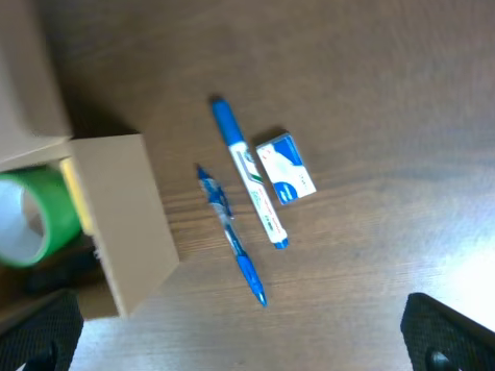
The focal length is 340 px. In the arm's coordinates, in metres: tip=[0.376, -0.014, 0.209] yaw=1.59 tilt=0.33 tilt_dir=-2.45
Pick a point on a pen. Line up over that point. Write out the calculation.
Pen: at (215, 193)
Spot straight below the gripper: (293, 185)
Gap right in the picture ≈ -0.072 m
Gap up in the picture ≈ -0.013 m
Picture right, in the arm's axes = (cos(yaw), sin(yaw)) = (cos(1.59), sin(1.59)) = (-0.019, 1.000)
Picture up, in the arm's axes = (-sin(yaw), cos(yaw)) = (-1.000, -0.019)
Move = gap right · picture right + gap up · picture up = -0.072 · (-0.019, 1.000) + (-0.013) · (-1.000, -0.019) = (0.014, -0.072) m
Target = tip + move = (0.376, -0.014) + (0.014, -0.072) = (0.390, -0.086) m
Distance to move = √(0.014² + (-0.072)²) = 0.073 m
Lined up before moving (within 0.02 m)? 0.073 ≥ 0.02, so no
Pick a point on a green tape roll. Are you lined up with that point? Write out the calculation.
Green tape roll: at (24, 215)
Spot straight below the gripper: (293, 185)
Gap right in the picture ≈ -0.291 m
Gap up in the picture ≈ -0.048 m
Picture right, in the arm's axes = (cos(yaw), sin(yaw)) = (cos(1.59), sin(1.59)) = (-0.019, 1.000)
Picture up, in the arm's axes = (-sin(yaw), cos(yaw)) = (-1.000, -0.019)
Move = gap right · picture right + gap up · picture up = -0.291 · (-0.019, 1.000) + (-0.048) · (-1.000, -0.019) = (0.054, -0.290) m
Target = tip + move = (0.376, -0.014) + (0.054, -0.290) = (0.430, -0.304) m
Distance to move = √(0.054² + (-0.290)²) = 0.295 m
Lined up (within 0.02 m)? 0.295 ≥ 0.02, so no
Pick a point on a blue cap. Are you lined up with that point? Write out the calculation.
Blue cap: at (226, 120)
Spot straight below the gripper: (293, 185)
Gap right in the picture ≈ -0.059 m
Gap up in the picture ≈ 0.054 m
Picture right, in the arm's axes = (cos(yaw), sin(yaw)) = (cos(1.59), sin(1.59)) = (-0.019, 1.000)
Picture up, in the arm's axes = (-sin(yaw), cos(yaw)) = (-1.000, -0.019)
Move = gap right · picture right + gap up · picture up = -0.059 · (-0.019, 1.000) + 0.054 · (-1.000, -0.019) = (-0.053, -0.060) m
Target = tip + move = (0.376, -0.014) + (-0.053, -0.060) = (0.323, -0.074) m
Distance to move = √((-0.053)² + (-0.060)²) = 0.080 m
Lined up (within 0.02 m)? 0.080 ≥ 0.02, so no
